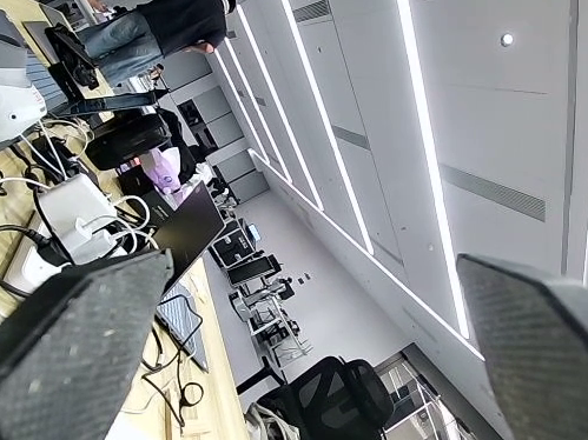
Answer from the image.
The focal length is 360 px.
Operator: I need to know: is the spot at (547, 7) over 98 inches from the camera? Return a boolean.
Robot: False
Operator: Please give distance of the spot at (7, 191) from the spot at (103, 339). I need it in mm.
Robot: ~570 millimetres
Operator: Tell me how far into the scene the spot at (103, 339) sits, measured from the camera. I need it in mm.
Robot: Roughly 69 millimetres from the viewpoint.
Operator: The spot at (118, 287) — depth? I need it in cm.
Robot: It's 7.4 centimetres away.
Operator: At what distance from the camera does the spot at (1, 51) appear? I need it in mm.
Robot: 409 millimetres from the camera.
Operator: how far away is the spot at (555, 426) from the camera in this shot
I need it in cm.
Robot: Looks like 5.6 centimetres.
